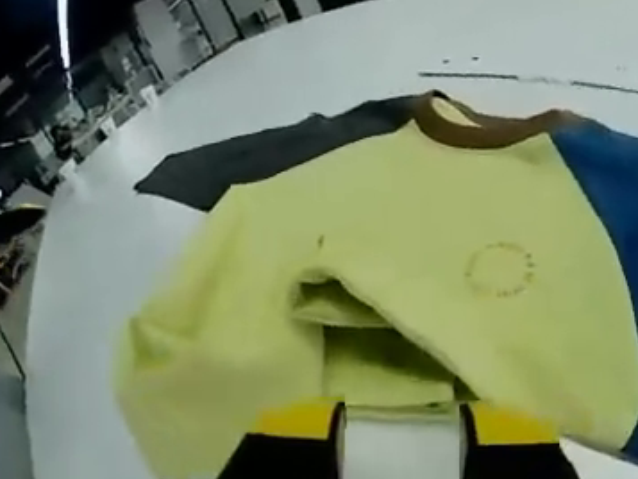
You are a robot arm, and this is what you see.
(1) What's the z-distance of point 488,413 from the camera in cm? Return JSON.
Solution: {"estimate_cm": 8.8}
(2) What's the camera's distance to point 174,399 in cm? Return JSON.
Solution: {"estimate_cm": 16.0}
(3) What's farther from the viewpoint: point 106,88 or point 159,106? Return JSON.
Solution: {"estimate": "point 106,88"}
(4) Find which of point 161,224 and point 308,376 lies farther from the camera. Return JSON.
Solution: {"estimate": "point 161,224"}
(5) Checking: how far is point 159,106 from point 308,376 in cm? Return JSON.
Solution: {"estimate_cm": 130.5}
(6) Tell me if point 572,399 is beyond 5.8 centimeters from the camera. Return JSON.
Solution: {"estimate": true}
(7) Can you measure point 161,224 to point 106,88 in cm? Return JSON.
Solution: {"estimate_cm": 568.9}
